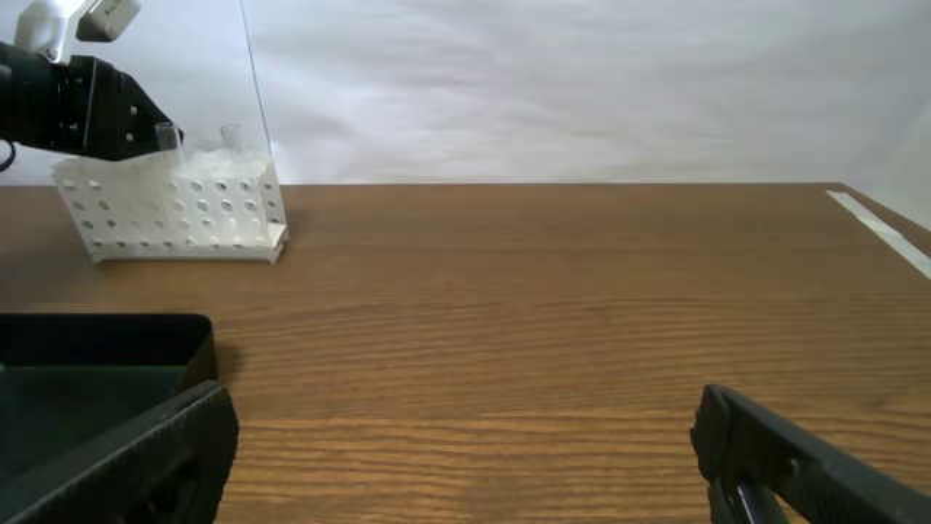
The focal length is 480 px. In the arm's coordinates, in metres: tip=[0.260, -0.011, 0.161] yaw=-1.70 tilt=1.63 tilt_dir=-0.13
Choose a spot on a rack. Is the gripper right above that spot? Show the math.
Rack: pixel (173, 211)
Spot straight below the gripper: below the image
Error right in the image ≈ -0.283 m
Error up in the image ≈ 0.303 m
Image right, in the arm's axes = (cos(yaw), sin(yaw)) = (cos(-1.70), sin(-1.70)) = (-0.129, -0.992)
Image up, in the arm's axes = (-sin(yaw), cos(yaw)) = (0.992, -0.129)
Move = error right × image right + error up × image up = -0.283 × (-0.129, -0.992) + 0.303 × (0.992, -0.129) = (0.337, 0.242) m
Target = tip + move = (0.260, -0.011) + (0.337, 0.242) = (0.597, 0.231) m
Length of the move = √(0.337² + 0.242²) = 0.415 m
Lined up (within 0.02 m)? 0.415 ≥ 0.02, so no
